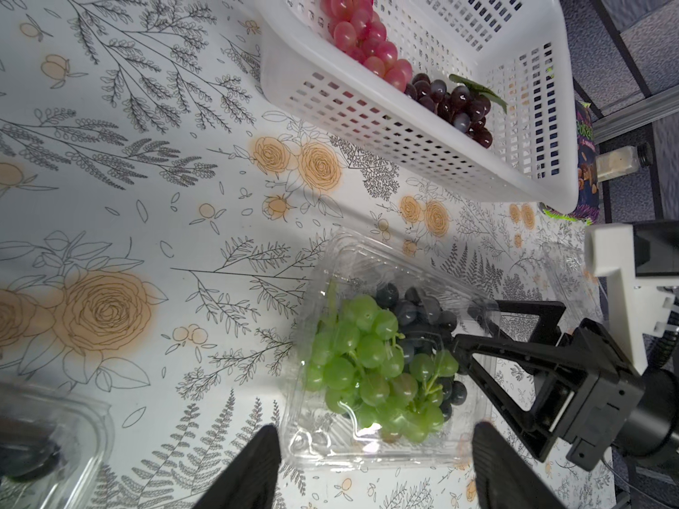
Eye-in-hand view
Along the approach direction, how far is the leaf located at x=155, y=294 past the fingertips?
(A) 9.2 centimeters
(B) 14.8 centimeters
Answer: A
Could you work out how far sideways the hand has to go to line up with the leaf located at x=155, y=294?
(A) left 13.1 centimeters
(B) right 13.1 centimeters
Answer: A
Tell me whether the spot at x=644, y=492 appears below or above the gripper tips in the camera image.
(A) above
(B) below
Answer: B
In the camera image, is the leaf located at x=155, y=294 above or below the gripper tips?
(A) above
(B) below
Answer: A
